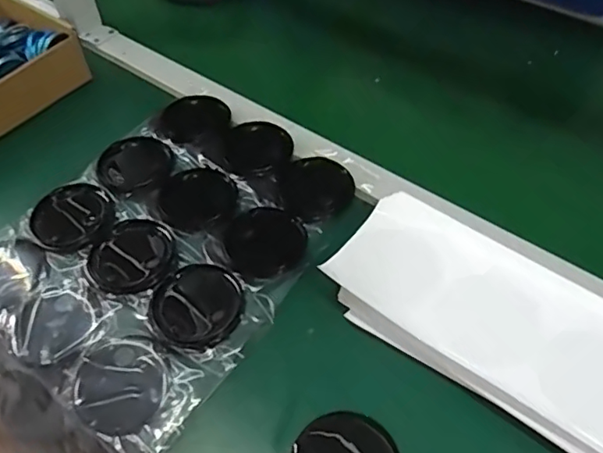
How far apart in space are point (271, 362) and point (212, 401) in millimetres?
54

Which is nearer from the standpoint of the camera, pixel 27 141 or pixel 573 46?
pixel 27 141

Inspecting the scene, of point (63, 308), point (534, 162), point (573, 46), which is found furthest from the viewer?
point (534, 162)

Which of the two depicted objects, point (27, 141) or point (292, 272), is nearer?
point (292, 272)

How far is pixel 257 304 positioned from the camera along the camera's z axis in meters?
0.47

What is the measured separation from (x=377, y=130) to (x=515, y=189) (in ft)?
0.92

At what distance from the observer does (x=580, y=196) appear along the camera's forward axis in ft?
3.22

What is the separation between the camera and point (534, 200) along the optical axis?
3.301 feet

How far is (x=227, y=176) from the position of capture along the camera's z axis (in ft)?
1.84

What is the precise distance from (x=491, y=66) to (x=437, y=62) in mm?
93

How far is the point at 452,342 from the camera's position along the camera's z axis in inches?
16.64

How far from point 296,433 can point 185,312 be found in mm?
136

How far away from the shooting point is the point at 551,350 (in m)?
0.41

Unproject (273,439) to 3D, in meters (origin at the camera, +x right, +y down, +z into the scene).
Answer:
(-0.021, 0.157, 0.403)

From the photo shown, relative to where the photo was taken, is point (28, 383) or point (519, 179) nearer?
point (28, 383)

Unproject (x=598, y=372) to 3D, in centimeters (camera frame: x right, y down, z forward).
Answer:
(21.7, 10.7, 39.5)

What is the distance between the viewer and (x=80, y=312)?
46.6cm

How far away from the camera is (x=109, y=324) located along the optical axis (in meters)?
0.46

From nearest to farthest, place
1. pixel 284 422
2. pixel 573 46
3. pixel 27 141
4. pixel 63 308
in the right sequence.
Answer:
pixel 284 422 < pixel 63 308 < pixel 27 141 < pixel 573 46

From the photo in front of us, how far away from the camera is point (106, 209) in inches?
21.05

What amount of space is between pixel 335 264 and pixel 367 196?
0.10 m

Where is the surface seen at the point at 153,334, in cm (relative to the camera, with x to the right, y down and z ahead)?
(-12.2, 8.9, 45.2)

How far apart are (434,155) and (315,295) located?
628 mm
